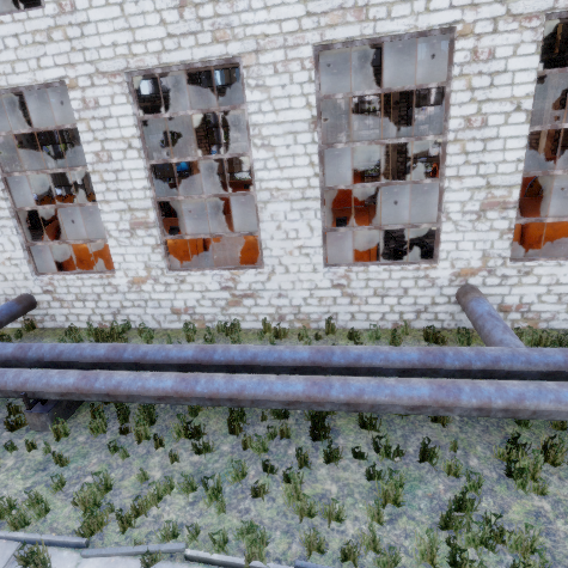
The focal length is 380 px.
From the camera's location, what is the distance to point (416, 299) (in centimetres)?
1018

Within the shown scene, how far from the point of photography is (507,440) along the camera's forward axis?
669 cm

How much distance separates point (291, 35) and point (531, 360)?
26.4 ft

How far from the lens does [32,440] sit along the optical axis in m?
7.32

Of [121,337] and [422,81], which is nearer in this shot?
[121,337]

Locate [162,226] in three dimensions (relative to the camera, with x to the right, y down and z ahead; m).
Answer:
(-3.41, -1.60, 10.61)

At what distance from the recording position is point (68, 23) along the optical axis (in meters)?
8.85

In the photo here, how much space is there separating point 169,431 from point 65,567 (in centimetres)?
265

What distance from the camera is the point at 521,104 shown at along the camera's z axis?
8215mm

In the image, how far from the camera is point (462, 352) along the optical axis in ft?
23.1

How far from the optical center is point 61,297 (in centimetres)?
1183

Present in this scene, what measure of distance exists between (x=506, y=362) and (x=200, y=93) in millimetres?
25921

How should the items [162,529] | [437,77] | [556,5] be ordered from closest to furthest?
[162,529], [556,5], [437,77]

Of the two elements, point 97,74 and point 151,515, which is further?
point 97,74

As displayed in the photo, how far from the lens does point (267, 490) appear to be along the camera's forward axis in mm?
6010

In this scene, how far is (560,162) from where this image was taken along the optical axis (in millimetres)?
21008

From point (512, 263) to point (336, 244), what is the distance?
5.17m

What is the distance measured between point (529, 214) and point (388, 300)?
18.4 ft

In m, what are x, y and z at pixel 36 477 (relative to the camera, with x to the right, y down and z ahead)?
(-4.41, 3.45, 6.66)

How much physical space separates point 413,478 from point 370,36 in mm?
8543

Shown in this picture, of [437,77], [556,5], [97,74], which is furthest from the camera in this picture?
[437,77]

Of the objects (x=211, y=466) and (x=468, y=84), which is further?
(x=468, y=84)

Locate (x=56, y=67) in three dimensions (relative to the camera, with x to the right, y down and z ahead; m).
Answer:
(-5.55, -5.28, 9.26)
